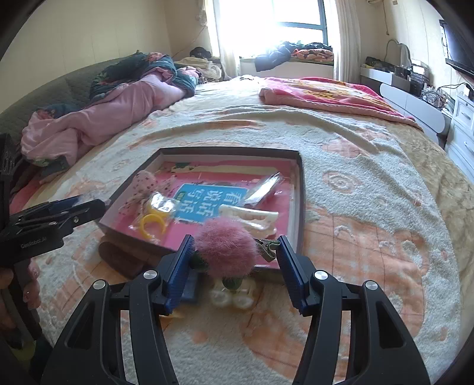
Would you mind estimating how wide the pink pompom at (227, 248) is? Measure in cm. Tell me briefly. Close to 2.9cm.
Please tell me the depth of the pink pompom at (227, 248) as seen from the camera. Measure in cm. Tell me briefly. Roughly 9.0cm from the viewpoint.
